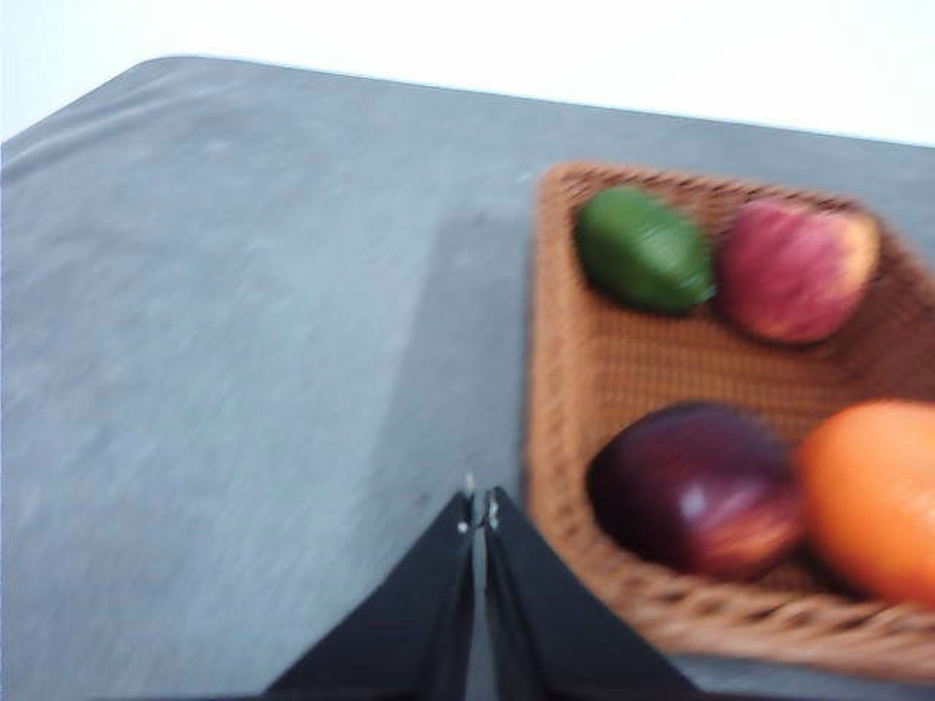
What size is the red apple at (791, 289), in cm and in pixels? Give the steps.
Real span ≈ 6.5 cm
Opposite edges: (783, 340), (805, 207)
Apparent span = √((805 - 783)² + (340 - 207)²) = 135 px
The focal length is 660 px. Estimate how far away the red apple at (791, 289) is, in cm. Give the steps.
Distance from the camera = focal length · real span / apparent span = 660 · 6.5 / 135 = 31.8 cm
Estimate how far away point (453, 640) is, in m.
0.089
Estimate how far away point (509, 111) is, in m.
0.644
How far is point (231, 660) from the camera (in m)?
0.209
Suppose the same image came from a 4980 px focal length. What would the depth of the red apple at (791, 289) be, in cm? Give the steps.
Distance from the camera = focal length · real span / apparent span = 4980 · 6.5 / 135 = 239.8 cm
